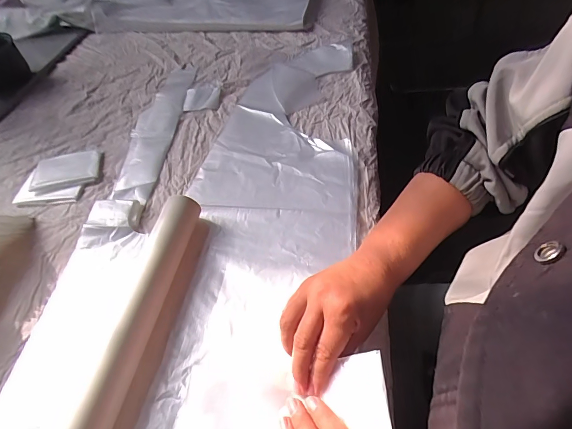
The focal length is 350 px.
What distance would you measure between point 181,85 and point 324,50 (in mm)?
262

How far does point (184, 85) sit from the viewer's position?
0.591 metres

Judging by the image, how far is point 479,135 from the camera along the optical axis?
12.38 inches

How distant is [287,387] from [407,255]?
0.155 metres

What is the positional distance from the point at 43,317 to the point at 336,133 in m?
0.412

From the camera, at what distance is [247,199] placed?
425mm

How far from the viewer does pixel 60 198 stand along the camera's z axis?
449mm

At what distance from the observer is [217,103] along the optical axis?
55.7cm

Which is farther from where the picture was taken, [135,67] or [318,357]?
[135,67]

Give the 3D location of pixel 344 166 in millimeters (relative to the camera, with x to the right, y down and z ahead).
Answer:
(74, -60, 439)

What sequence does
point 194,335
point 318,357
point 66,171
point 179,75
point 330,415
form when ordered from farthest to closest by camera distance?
point 179,75, point 66,171, point 194,335, point 318,357, point 330,415

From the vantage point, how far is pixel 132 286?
1.078 ft

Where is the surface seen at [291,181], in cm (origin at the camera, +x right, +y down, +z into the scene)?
(0.8, -4.2, 44.0)

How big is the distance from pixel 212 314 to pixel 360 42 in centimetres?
56.9

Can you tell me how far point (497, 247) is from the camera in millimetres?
298

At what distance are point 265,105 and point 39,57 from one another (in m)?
0.622

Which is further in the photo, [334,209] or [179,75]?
[179,75]

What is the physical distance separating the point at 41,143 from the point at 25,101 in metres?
0.144

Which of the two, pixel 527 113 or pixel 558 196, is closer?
pixel 558 196

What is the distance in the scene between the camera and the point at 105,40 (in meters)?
0.731

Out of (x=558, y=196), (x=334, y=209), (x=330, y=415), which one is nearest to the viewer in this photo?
(x=558, y=196)

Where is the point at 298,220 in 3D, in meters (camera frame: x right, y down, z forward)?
(0.015, 0.007, 0.398)

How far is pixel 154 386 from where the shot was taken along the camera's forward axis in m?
0.303
